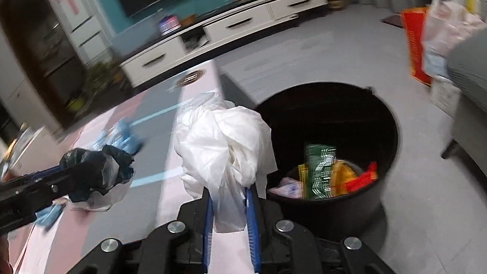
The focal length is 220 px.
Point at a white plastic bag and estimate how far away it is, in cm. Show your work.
Location: (223, 144)
Edge pixels: (182, 168), (273, 153)
Apparent size = √((273 − 182)² + (168 − 153)²) = 92 px
Physical size ≈ 5.3 cm
Depth = focal length × physical size / apparent size = 220 × 5.3 / 92 = 12.7 cm
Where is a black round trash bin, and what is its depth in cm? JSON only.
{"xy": [344, 116], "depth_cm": 34.9}
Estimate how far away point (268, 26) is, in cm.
188.3
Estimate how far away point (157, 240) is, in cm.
6.9
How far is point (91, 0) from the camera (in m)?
1.671
